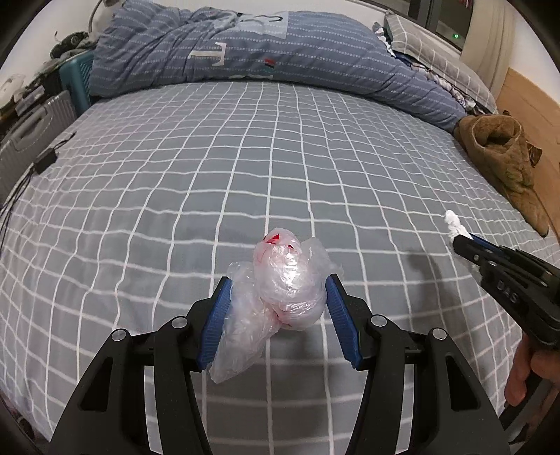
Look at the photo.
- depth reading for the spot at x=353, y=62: 50 cm
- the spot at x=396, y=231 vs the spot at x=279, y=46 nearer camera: The spot at x=396, y=231
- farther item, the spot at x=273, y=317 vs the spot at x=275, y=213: The spot at x=275, y=213
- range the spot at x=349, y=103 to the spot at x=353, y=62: 15 cm
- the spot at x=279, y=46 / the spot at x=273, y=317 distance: 70 cm
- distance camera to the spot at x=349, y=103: 55 cm
